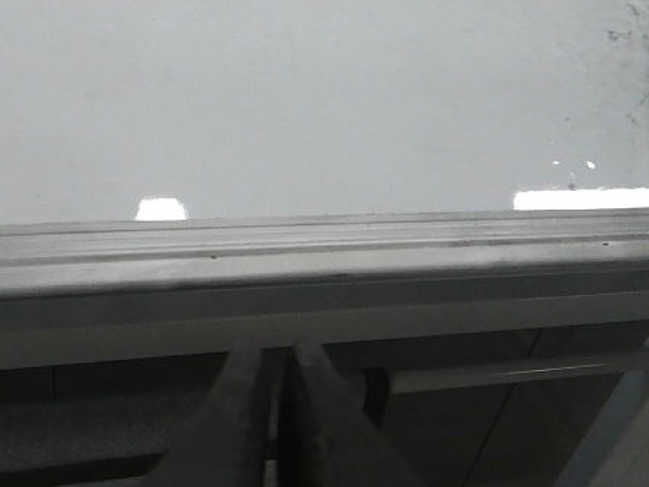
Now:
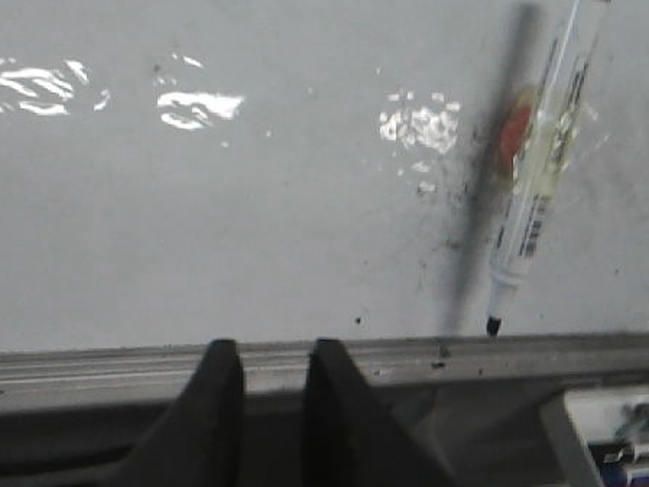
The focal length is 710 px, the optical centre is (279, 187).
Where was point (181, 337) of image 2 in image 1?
[384, 206]
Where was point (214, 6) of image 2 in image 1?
out of view
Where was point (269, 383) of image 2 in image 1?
[486, 255]
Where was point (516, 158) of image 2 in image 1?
out of view
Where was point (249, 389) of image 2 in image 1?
[463, 262]
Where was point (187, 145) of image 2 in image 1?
out of view
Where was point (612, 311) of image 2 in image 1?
out of view
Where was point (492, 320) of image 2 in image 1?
out of view
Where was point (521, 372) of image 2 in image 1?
out of view
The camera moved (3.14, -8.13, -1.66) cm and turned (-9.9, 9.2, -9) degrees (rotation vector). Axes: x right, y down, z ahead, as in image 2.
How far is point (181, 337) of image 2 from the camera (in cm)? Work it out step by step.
Same point in image 1: (384, 206)
Lens distortion: small
With the camera's turn undone = (384, 206) rotated by (9.9, -9.2, 9) degrees = (275, 91)
Parallax in y = 91 - 337 = -246 px
Pixels from centre = 91 - 187 = -96 px
Depth = (focal length * move down - pixels from centre * move ahead) / parallax = (710 * (-8.13) - (-96) * (-1.66)) / (-246) = (-5772.3 - 159.36) / (-246) = -5931.66 / (-246) = 24.1 cm
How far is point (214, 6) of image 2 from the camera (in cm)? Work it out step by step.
Same point in image 1: out of view, so can't triangulate
Depth by eye ≈ 22.0 cm
